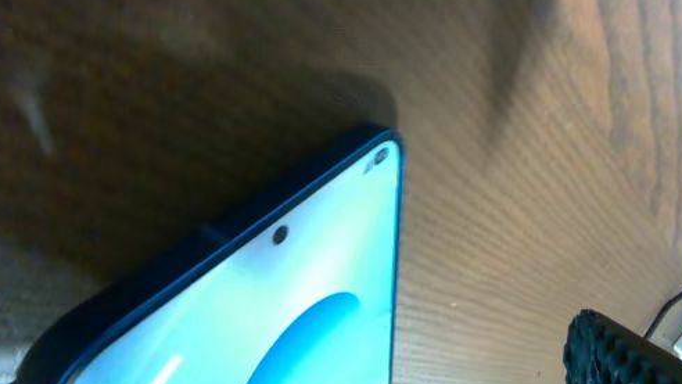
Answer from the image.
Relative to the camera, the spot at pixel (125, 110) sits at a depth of 72 mm.
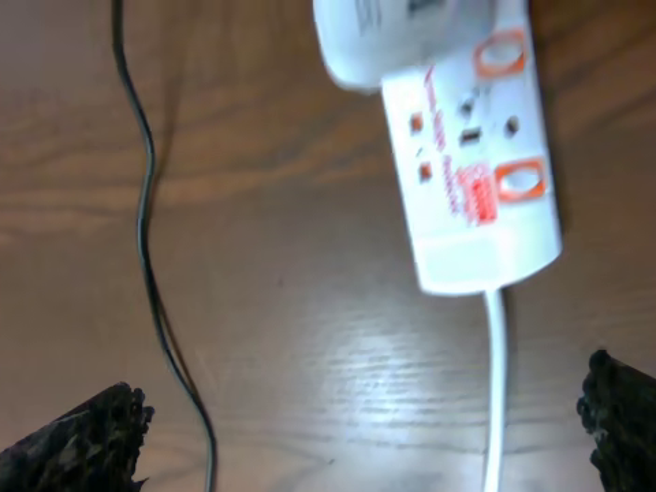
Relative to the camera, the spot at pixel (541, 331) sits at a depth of 222 mm.
